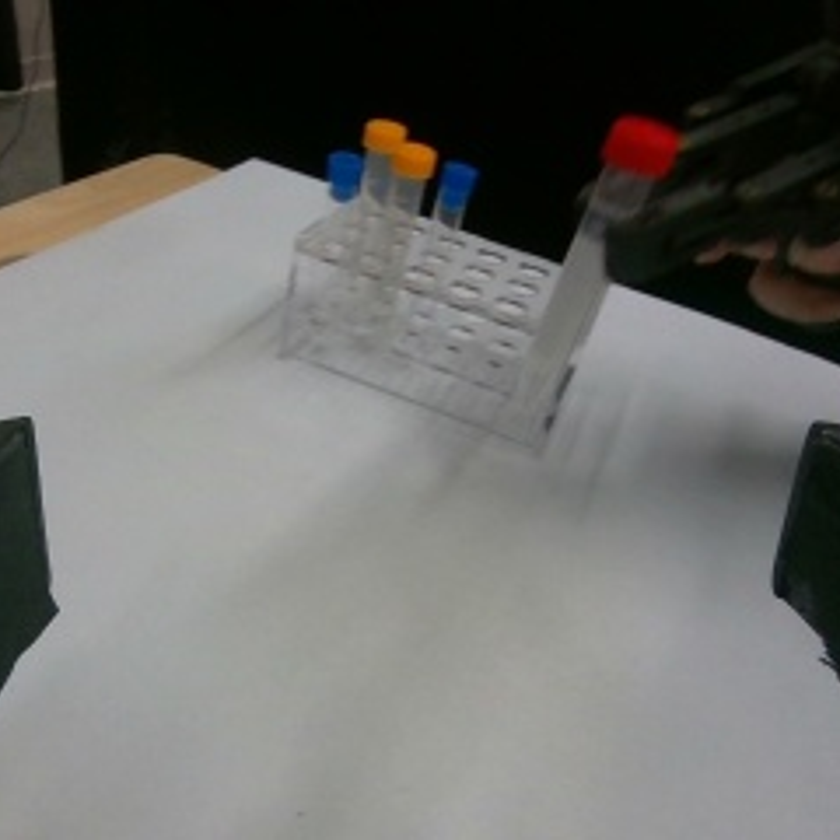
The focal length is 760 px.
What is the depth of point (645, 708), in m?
0.285
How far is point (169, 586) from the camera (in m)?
0.296
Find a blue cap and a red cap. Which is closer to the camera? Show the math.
Blue cap: at (348, 166), depth: about 36.6 cm
Red cap: at (642, 148), depth: about 23.9 cm
Depths: 23.9 < 36.6
Closer: red cap
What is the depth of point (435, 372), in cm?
40.0
